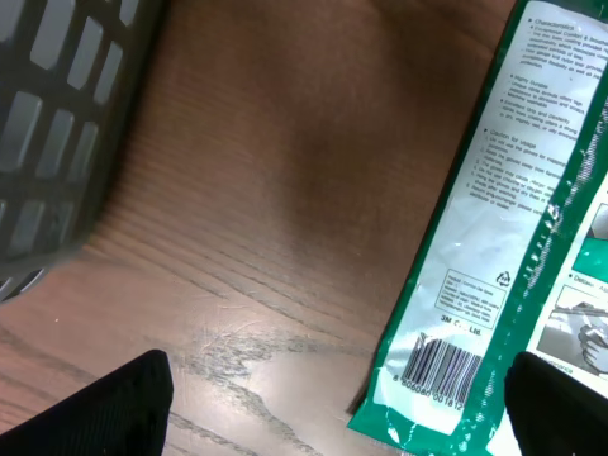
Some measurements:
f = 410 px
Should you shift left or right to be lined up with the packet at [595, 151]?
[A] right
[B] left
A
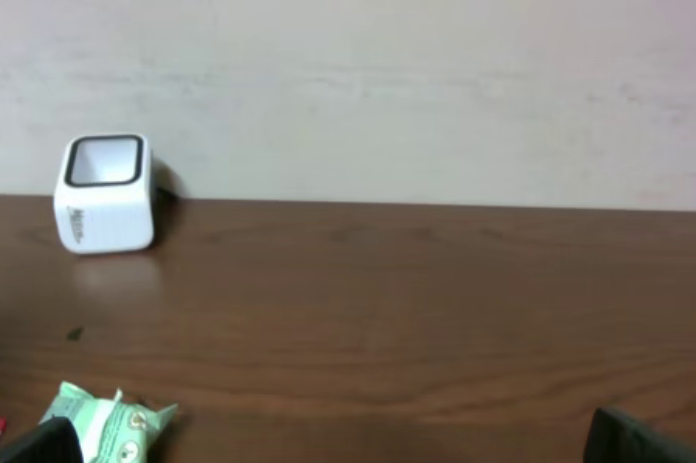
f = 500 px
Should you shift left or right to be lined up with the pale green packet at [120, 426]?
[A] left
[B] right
A
